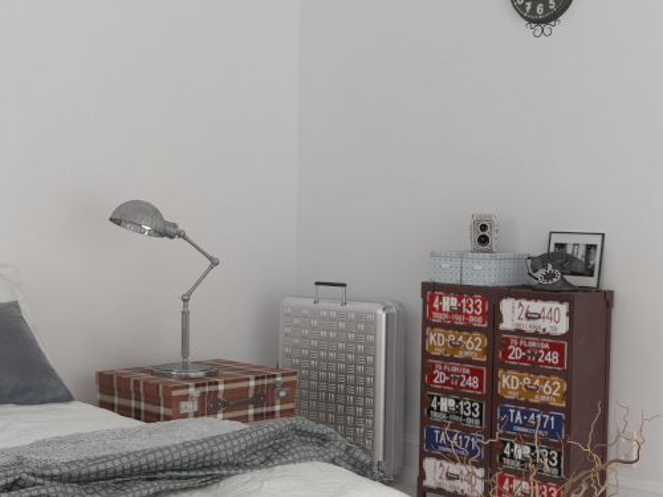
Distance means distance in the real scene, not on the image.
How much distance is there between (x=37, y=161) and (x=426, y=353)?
1769mm

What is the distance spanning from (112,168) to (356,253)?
1212 mm

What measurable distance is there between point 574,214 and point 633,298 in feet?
1.39

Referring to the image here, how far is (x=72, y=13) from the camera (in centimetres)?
490

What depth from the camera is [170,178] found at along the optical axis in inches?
207

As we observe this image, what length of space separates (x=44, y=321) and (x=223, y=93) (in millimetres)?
1372

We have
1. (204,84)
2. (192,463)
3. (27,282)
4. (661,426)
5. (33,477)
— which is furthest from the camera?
(204,84)

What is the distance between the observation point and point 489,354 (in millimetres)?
4619

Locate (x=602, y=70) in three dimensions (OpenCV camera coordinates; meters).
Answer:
(1.05, -0.69, 4.57)

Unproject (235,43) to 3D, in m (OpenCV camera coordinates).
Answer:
(-0.45, -0.95, 5.51)

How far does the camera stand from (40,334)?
190 inches

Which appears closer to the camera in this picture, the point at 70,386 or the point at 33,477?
the point at 33,477

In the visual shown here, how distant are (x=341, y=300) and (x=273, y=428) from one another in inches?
81.8

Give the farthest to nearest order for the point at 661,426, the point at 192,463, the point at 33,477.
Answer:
1. the point at 661,426
2. the point at 192,463
3. the point at 33,477

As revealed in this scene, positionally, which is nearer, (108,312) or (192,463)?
(192,463)

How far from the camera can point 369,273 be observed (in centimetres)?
547

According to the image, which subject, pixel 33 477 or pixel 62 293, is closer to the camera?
pixel 33 477

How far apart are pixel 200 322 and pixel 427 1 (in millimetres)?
1771

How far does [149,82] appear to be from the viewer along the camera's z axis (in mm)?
5175

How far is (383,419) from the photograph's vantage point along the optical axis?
16.8 feet

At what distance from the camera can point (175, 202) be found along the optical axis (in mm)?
5298

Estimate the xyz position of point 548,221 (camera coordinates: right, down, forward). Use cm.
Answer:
(88, -11, 476)

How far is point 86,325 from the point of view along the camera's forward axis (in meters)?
4.99
